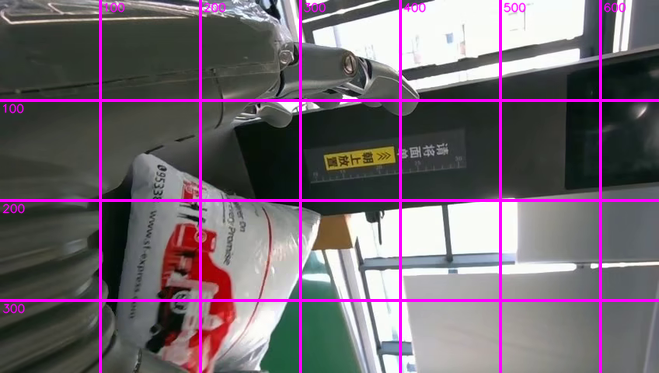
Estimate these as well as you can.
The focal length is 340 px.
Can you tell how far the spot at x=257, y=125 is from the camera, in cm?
47.7 cm
